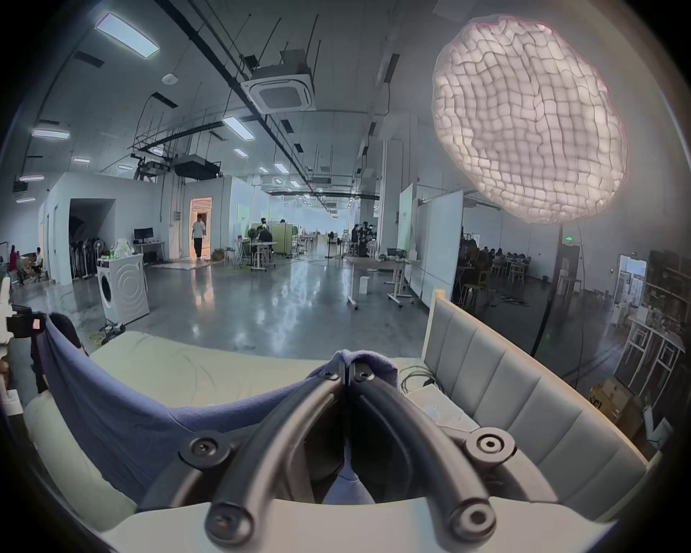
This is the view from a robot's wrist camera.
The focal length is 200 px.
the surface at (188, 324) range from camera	7 ft
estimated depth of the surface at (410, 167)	18 ft
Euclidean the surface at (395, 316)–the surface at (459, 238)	5 ft
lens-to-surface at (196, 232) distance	19 ft
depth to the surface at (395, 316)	9 ft
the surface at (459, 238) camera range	7 ft
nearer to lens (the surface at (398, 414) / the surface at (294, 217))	The surface at (398, 414)
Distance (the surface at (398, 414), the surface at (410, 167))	22 ft
